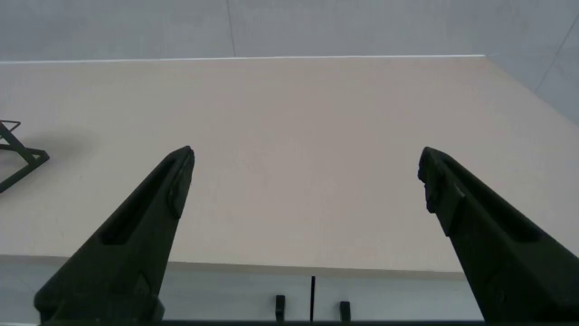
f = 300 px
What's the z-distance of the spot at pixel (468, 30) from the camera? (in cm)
72.0
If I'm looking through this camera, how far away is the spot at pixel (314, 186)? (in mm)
387
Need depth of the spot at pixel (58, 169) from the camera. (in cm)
42.8
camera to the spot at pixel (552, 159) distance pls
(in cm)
41.1
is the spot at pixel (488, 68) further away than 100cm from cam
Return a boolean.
false
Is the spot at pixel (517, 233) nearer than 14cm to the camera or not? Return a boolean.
true
